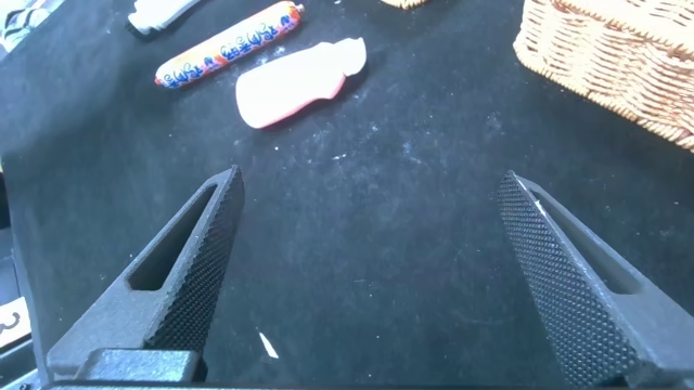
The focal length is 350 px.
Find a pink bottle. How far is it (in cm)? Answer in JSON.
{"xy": [301, 77], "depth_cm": 29.5}
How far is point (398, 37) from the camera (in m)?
0.306
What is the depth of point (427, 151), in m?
0.256
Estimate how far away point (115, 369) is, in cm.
6.4
